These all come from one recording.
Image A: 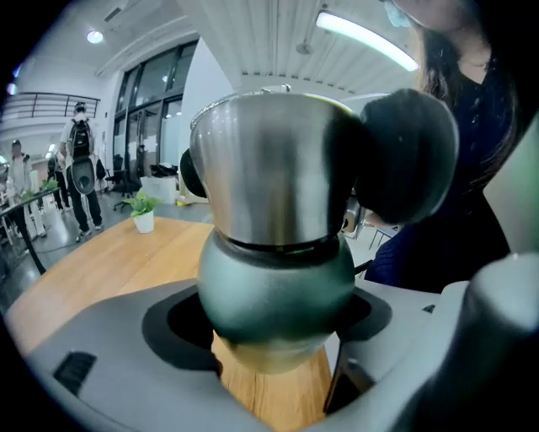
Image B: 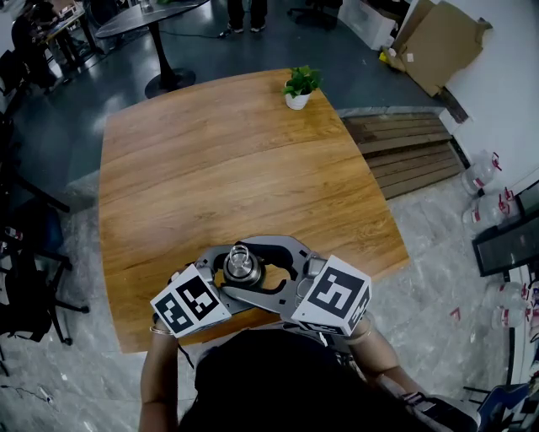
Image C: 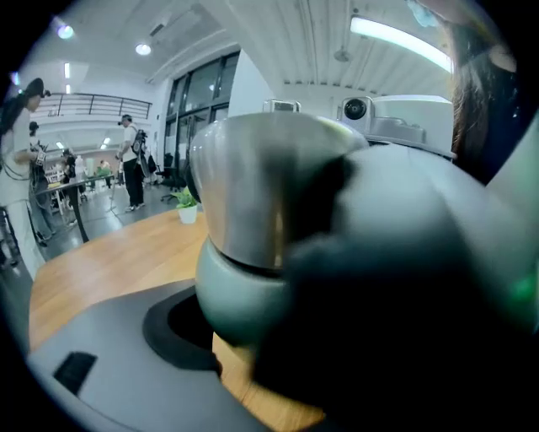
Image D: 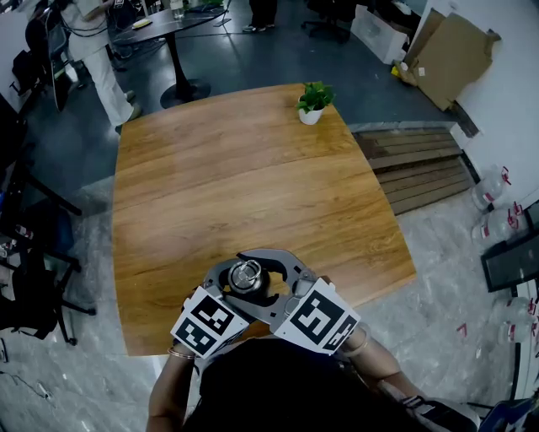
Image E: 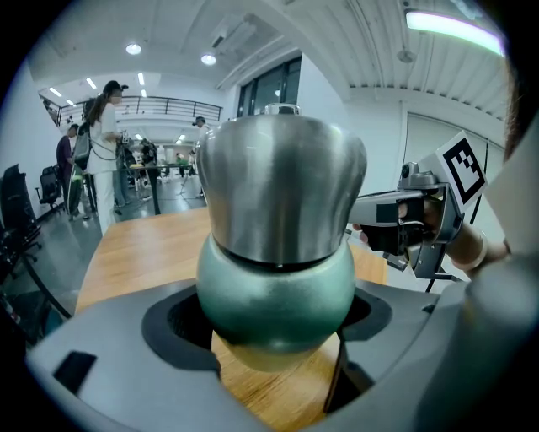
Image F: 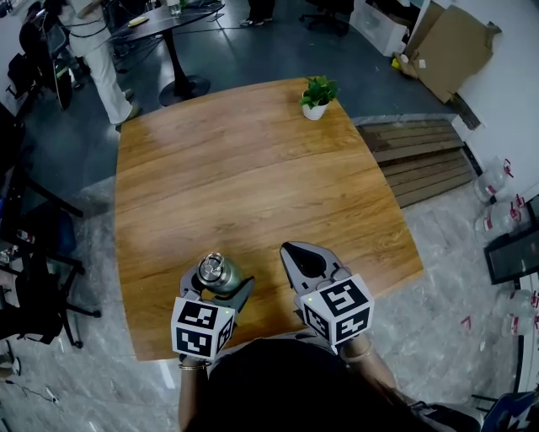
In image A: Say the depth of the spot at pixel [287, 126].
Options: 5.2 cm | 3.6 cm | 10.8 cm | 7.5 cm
3.6 cm
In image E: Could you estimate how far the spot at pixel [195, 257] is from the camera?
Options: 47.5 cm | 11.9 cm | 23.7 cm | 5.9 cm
23.7 cm
